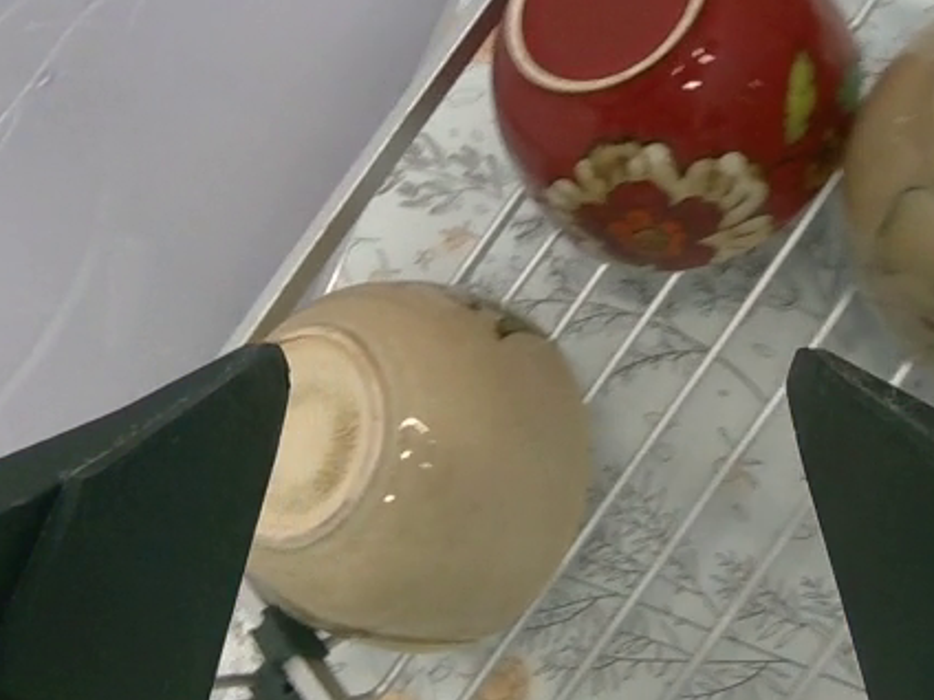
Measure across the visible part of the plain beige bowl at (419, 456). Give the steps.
Actual span ≈ 9.8 cm
Opposite edges: (406, 643), (443, 286)
Span in the image = sqrt((443 - 406)^2 + (643 - 286)^2) = 359 px
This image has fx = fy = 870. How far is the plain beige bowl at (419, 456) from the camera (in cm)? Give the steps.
Depth = focal length * actual span / span in the image = 870 * 9.8 / 359 = 23.7 cm
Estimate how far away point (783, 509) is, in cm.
26.9
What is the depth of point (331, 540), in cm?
21.7
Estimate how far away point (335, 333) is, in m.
0.233
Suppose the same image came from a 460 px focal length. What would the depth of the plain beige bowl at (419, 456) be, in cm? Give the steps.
Depth = focal length * actual span / span in the image = 460 * 9.8 / 359 = 12.6 cm
